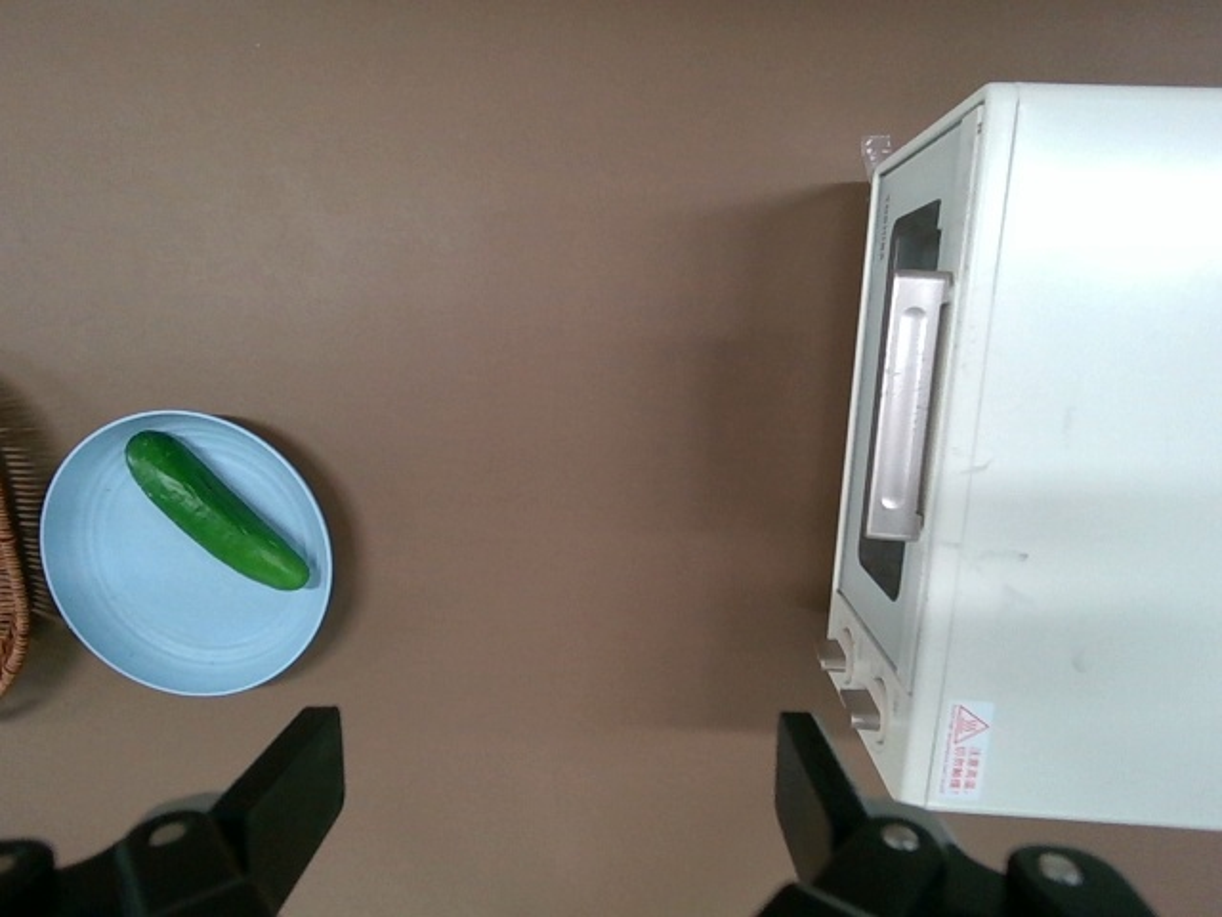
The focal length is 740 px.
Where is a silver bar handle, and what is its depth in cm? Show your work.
Pixel: (919, 291)
Endpoints: (890, 538), (922, 271)
Apparent span = √((922 − 890)² + (538 − 271)²) = 269 px
Physical span ≈ 13.3 cm
Depth = focal length × physical span / apparent span = 740 × 13.3 / 269 = 36.6 cm
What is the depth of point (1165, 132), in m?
0.32
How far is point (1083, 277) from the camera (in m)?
0.33
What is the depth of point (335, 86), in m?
0.53
